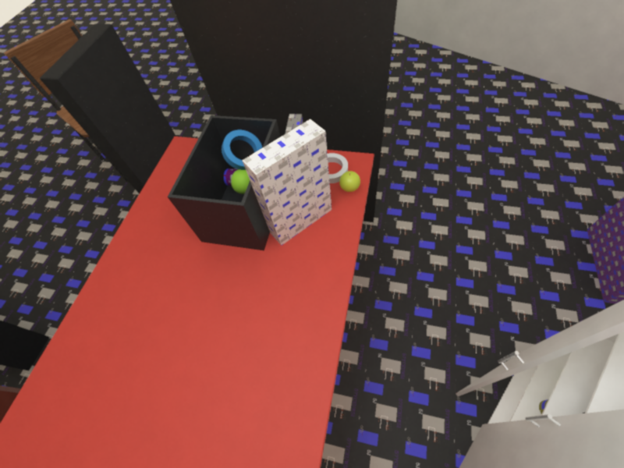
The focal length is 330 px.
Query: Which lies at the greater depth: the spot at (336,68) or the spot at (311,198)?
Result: The spot at (336,68)
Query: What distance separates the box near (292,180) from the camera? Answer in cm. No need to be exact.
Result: 80cm
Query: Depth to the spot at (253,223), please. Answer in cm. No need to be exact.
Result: 85cm
